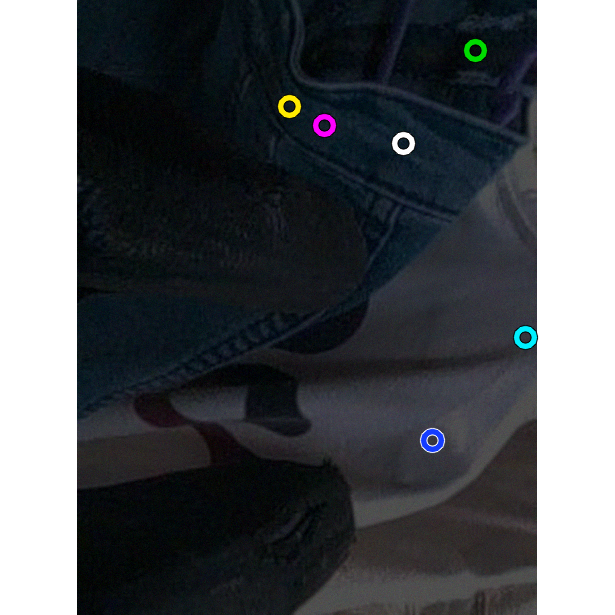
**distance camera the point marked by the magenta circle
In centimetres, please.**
26.4 cm.

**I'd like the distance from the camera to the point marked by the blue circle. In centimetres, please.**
31.5 cm.

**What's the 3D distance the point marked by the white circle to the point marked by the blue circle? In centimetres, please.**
11.9 cm.

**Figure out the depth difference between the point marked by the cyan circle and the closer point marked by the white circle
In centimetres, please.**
5.0 cm.

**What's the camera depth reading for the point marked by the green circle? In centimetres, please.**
31.9 cm.

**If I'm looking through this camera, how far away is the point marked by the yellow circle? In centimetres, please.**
26.7 cm.

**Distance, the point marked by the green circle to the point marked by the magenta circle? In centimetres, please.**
9.2 cm.

